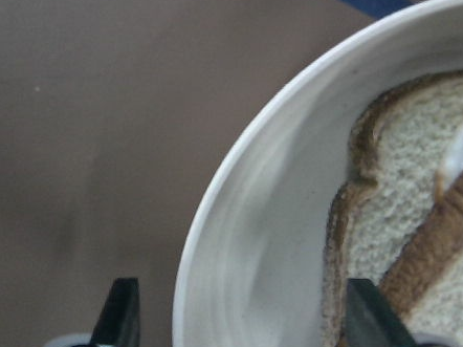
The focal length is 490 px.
Prompt: Suppose the image is mirrored so that its top and bottom trade places. Is the bread at (401, 136) then on the right or left side?
Response: right

Prompt: For the bread at (401, 136) to switch to the other side of the gripper, must it move left or right in the camera's view?
Response: left

